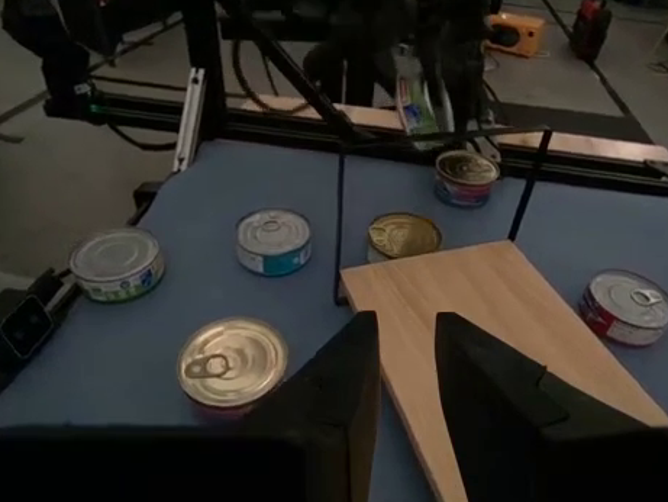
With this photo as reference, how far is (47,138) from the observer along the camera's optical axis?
2.352m

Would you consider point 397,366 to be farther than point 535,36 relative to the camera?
No

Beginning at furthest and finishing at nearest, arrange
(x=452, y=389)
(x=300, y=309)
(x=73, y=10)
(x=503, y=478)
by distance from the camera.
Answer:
1. (x=73, y=10)
2. (x=300, y=309)
3. (x=452, y=389)
4. (x=503, y=478)

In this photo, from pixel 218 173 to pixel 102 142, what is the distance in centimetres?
197.7

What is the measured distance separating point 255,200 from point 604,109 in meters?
3.275

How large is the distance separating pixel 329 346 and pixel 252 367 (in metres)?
0.304

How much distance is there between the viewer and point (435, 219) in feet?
1.965

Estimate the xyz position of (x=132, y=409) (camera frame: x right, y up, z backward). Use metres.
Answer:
(-0.161, -0.128, -0.390)

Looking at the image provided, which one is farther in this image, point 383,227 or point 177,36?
point 177,36

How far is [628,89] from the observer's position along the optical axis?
335.2 cm

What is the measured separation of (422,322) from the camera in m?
0.408

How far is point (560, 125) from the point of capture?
9.434 ft

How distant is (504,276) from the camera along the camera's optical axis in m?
0.457

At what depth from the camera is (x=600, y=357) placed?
0.387 m

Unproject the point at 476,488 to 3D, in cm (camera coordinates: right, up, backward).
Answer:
(2.6, -4.4, -8.5)

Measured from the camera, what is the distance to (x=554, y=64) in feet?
12.151

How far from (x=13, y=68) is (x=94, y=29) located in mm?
565

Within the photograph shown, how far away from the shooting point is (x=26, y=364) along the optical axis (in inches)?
16.48

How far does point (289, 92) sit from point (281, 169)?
1.064ft

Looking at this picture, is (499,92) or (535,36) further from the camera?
(535,36)

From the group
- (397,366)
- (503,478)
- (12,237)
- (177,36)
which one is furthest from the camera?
(177,36)

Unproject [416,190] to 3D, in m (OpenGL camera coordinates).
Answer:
(0.115, 0.083, -0.648)

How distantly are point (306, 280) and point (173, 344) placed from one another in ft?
0.479
